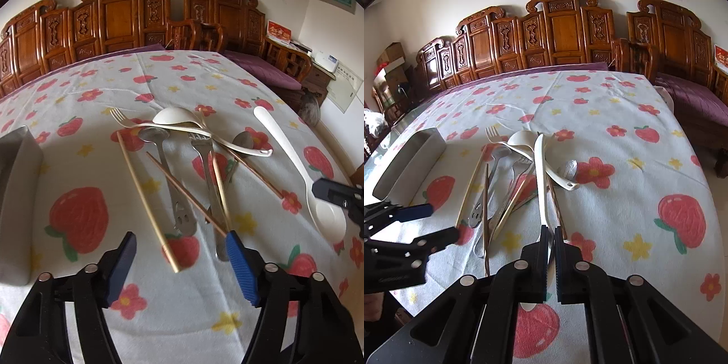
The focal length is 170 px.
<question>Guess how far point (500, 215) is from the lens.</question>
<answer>roughly 0.212 meters</answer>
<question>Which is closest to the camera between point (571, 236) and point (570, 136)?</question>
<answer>point (571, 236)</answer>
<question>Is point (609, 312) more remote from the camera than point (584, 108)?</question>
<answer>no</answer>
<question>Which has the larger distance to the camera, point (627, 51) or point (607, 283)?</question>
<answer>point (627, 51)</answer>
